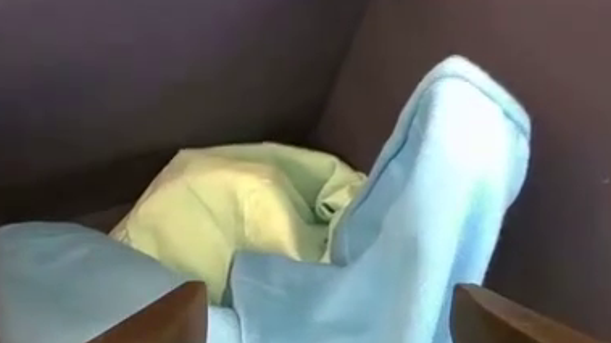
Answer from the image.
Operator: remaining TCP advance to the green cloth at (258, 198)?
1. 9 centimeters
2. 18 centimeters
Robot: 2
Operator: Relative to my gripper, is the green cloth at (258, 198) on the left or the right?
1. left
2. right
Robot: 1
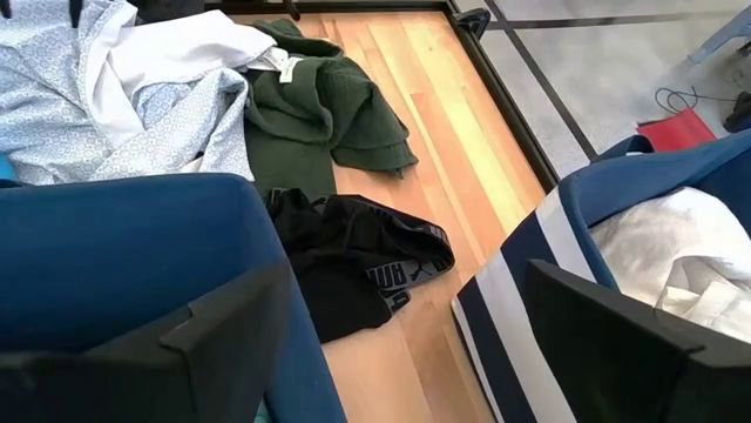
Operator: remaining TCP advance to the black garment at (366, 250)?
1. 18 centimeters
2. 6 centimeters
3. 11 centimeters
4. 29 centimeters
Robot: 4
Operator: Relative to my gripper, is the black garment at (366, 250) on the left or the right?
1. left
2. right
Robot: 1
